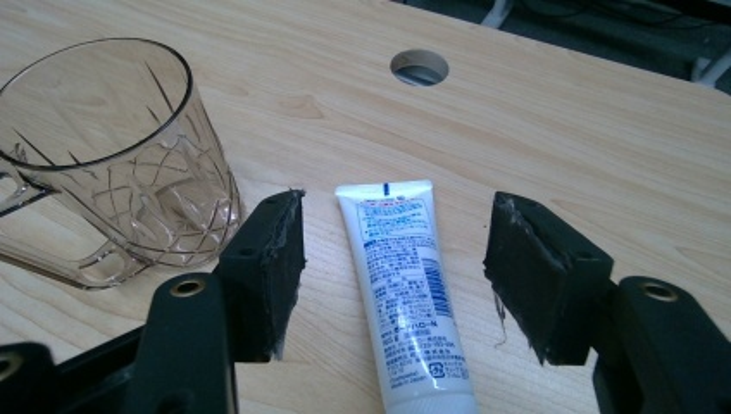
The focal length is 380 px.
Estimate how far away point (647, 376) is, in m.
0.054
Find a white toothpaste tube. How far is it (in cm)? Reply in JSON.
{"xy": [388, 207], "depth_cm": 22.7}
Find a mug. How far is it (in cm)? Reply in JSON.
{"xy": [111, 144], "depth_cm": 20.7}
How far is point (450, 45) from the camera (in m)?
0.337
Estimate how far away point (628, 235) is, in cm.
23.2
